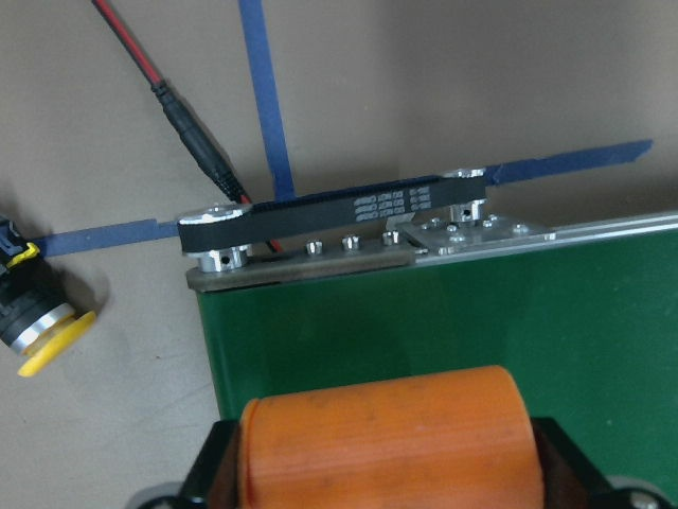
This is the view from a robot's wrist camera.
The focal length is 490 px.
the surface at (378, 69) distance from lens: 22.9 centimetres.
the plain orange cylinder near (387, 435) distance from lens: 13.3 centimetres.
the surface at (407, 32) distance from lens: 22.7 centimetres.
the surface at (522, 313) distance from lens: 18.5 centimetres.
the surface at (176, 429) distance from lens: 26.0 centimetres.
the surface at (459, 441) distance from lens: 13.1 centimetres.
